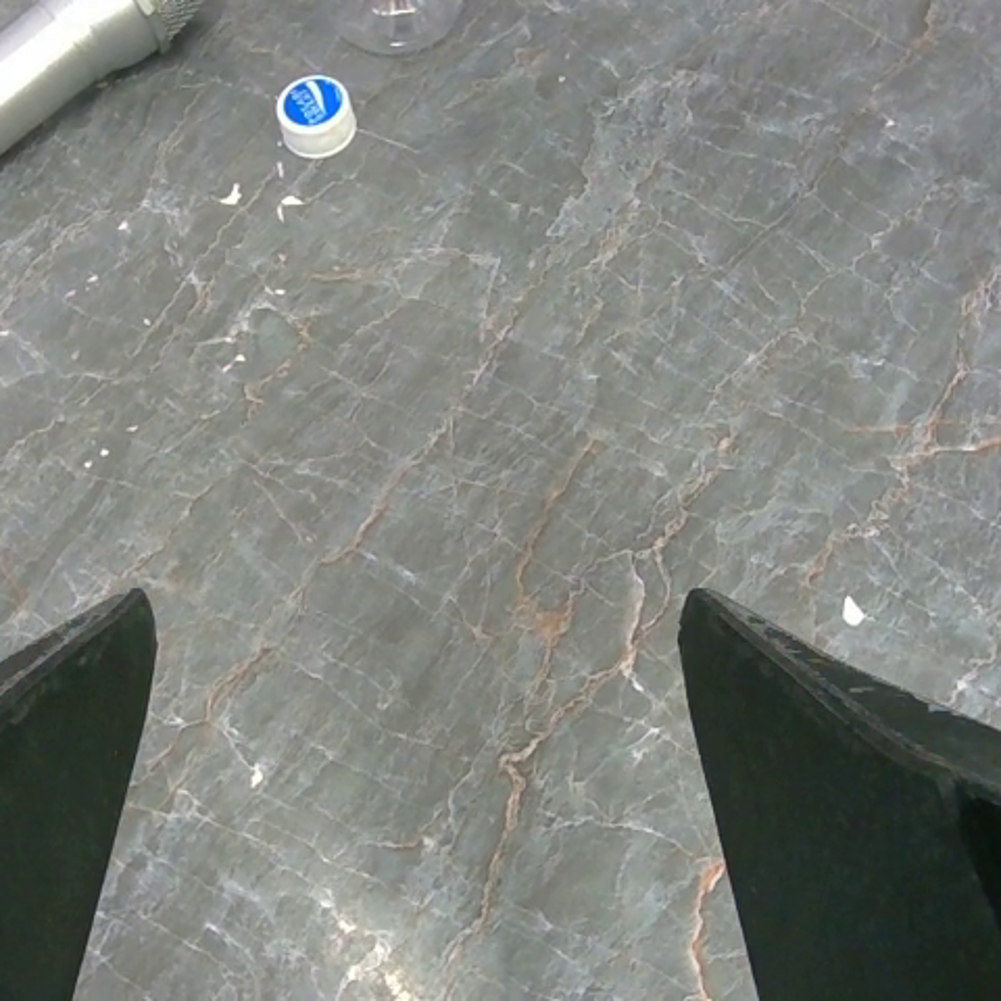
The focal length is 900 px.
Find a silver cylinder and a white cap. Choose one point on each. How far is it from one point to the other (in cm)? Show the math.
Silver cylinder: pixel (74, 40), depth ≈ 36.3 cm
White cap: pixel (313, 105), depth ≈ 35.8 cm
Difference in the image plane ≈ 10.2 cm
Depth difference = 36.3 - 35.8 = 0.5 cm
Straight-line distance = √(difference in the image plane² + depth difference²) = √(10.2² + 0.5²) = 10.2 cm
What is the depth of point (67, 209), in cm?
37.2
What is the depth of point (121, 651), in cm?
13.2
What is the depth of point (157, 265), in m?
0.358
